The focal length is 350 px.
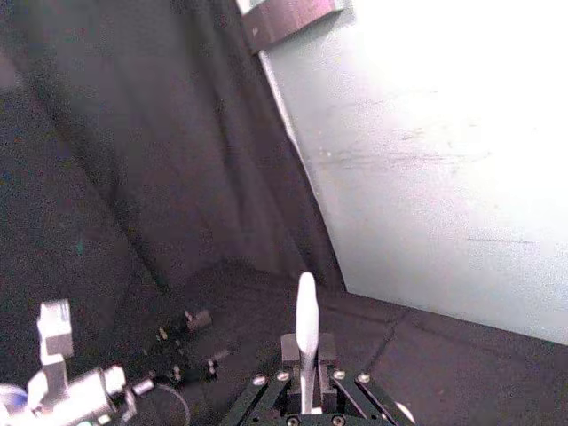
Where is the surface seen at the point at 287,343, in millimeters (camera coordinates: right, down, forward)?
(2, 54, 145)

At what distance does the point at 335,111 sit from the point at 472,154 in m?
0.32

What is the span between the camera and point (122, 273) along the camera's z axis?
855 millimetres

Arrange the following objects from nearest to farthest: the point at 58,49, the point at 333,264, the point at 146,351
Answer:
the point at 146,351 < the point at 58,49 < the point at 333,264

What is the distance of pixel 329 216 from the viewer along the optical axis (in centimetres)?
103.2

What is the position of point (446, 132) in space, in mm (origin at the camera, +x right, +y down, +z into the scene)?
(323, -160, 687)

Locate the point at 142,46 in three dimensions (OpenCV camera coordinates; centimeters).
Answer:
(-32.7, -38.7, 80.3)

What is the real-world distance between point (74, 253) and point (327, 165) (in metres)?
0.65

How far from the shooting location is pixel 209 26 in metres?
0.85

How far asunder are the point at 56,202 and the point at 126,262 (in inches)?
8.15

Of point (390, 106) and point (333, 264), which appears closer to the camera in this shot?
point (390, 106)

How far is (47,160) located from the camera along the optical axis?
0.73 metres

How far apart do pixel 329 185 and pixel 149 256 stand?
51.3 cm

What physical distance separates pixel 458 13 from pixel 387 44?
135 mm

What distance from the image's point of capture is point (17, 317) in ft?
2.42

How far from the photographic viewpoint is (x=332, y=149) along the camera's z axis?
903 mm

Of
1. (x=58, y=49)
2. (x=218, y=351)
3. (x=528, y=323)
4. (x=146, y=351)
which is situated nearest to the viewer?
(x=146, y=351)

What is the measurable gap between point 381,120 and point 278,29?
31.3 cm

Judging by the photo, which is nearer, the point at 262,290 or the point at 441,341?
the point at 441,341

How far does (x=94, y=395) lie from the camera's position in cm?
41.2

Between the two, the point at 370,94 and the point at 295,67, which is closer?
the point at 370,94

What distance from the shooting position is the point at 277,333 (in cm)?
61.7

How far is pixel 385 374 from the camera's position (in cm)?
46.3
